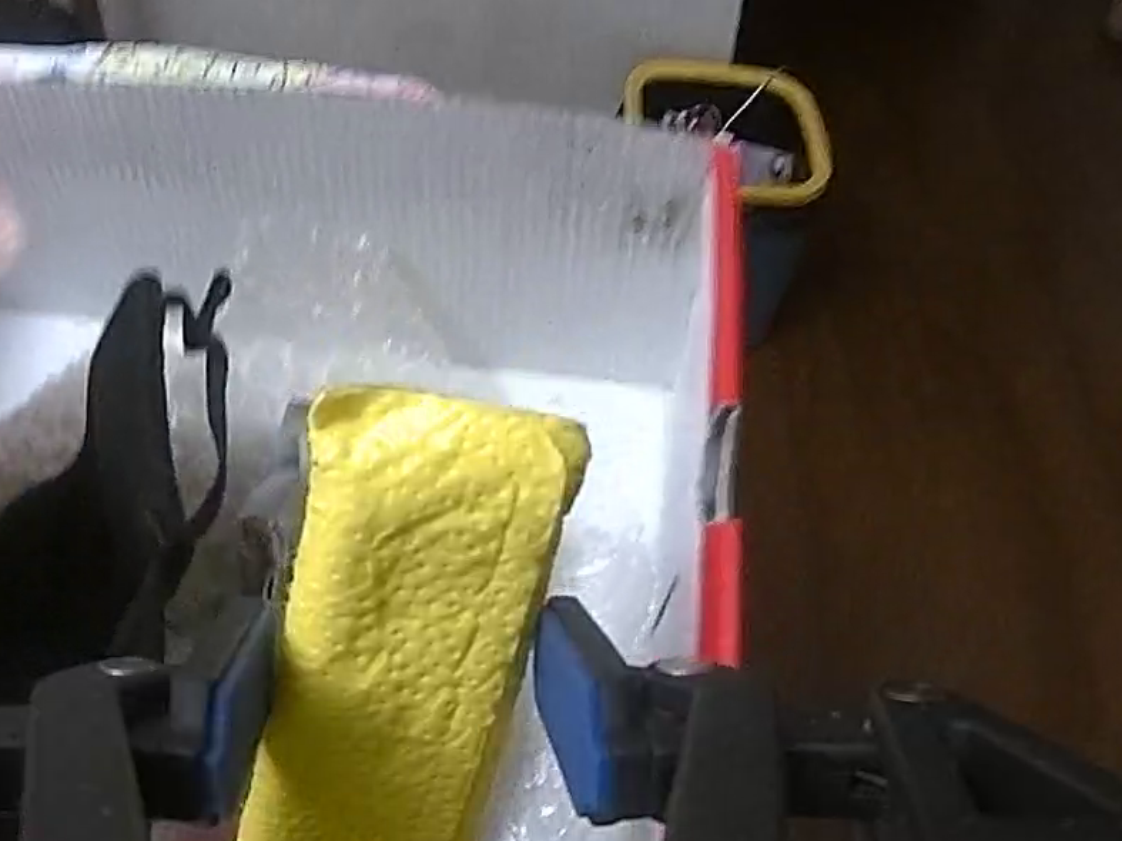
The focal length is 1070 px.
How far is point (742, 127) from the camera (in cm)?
120.2
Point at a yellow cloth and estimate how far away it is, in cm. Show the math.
Position in the image: (435, 505)
Edges: (282, 630), (519, 673)
Size in pixels = sqrt((519 - 282)^2 + (673 - 630)^2) = 241 px
Actual size: about 3.1 cm
Distance from the camera = focal length * actual size / size in pixels = 1070 * 3.1 / 241 = 13.8 cm
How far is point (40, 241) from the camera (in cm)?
33.9
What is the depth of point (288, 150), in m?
0.292
